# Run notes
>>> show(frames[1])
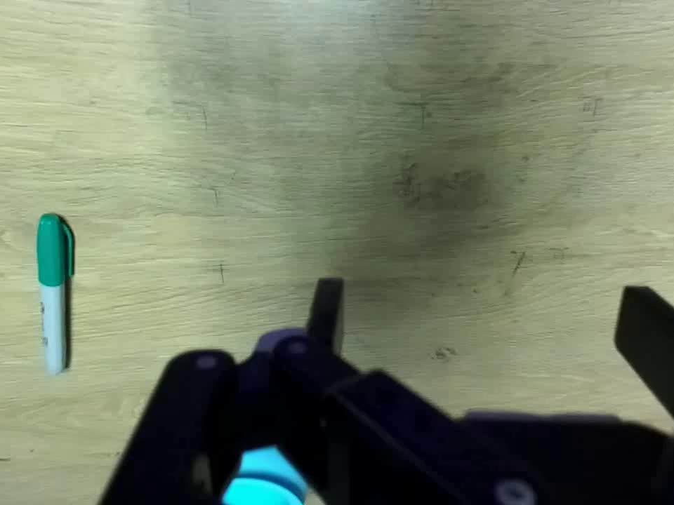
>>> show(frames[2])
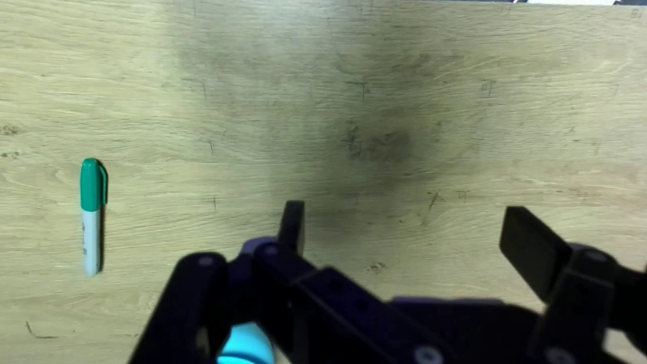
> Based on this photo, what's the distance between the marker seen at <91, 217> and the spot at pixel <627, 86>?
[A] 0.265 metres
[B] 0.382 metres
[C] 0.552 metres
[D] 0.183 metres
C
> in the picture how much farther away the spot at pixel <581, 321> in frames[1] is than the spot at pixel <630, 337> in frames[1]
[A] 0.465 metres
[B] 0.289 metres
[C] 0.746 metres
B
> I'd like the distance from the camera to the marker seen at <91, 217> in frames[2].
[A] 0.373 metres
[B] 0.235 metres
A
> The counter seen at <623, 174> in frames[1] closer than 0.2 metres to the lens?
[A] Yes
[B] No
B
